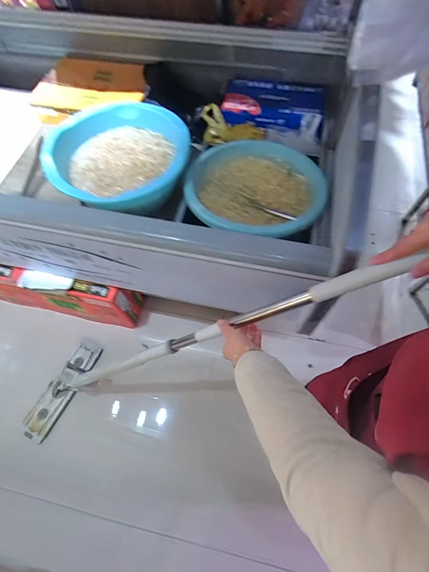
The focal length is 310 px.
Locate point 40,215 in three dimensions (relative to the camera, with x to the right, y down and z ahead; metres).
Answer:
(-0.444, -0.181, 0.780)

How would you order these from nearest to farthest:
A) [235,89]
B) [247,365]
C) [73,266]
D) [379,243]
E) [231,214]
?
[247,365] < [231,214] < [73,266] < [235,89] < [379,243]

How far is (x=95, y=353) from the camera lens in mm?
1261

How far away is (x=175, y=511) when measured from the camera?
1066 mm

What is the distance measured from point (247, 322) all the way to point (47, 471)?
1.009 metres

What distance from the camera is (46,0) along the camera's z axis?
1.137m

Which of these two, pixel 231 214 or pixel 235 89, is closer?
pixel 231 214

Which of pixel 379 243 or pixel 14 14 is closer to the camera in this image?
pixel 14 14

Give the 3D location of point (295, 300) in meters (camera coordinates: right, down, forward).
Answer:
(0.143, 0.025, 0.537)

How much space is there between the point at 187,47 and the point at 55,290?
0.957 m

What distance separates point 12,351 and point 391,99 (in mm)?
2587

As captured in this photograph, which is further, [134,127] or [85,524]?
[85,524]

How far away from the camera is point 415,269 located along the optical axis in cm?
40.1

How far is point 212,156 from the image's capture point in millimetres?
912

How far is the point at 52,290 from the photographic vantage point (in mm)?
1099

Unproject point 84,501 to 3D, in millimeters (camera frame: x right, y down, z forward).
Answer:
(-459, 758, 1075)

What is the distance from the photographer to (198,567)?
99.3 cm

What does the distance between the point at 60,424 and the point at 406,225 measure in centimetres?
182.3

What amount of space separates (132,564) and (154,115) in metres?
1.412

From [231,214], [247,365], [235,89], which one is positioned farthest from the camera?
[235,89]

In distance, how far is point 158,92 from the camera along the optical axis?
1.171 metres

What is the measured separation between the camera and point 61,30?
3.551 feet

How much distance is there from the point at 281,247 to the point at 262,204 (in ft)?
0.714
